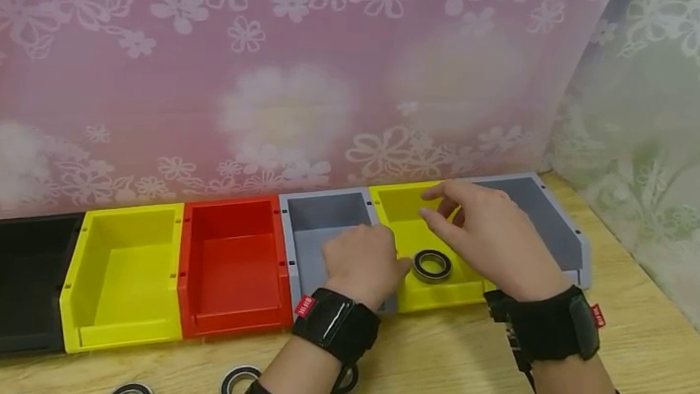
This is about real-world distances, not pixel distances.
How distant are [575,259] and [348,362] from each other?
1.112 feet

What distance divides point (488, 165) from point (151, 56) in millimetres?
492

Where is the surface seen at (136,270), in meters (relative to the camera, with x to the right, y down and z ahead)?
(-0.283, 0.108, 0.620)

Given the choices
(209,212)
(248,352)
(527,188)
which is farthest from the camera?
(527,188)

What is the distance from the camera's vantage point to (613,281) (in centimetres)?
66.9

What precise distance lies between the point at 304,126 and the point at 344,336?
298 millimetres

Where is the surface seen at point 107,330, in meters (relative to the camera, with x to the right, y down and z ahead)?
(-0.265, 0.162, 0.514)

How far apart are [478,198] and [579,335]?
143 millimetres

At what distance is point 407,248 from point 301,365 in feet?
0.908

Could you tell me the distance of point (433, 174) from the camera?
71.0 cm

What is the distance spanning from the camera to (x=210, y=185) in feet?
2.122

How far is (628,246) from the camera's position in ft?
2.287

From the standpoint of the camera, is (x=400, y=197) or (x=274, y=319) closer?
(x=274, y=319)

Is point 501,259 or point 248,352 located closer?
point 501,259

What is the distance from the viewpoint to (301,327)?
0.423m

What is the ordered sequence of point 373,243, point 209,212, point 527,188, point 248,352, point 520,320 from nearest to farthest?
point 520,320, point 373,243, point 248,352, point 209,212, point 527,188

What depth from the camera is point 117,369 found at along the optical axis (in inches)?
20.87

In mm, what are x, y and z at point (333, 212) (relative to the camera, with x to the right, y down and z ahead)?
(-23, 24, 668)

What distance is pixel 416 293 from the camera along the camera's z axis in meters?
0.575

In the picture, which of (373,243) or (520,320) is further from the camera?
(373,243)

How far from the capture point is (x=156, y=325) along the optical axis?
523mm

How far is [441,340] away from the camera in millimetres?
582

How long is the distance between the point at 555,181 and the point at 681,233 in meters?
0.215
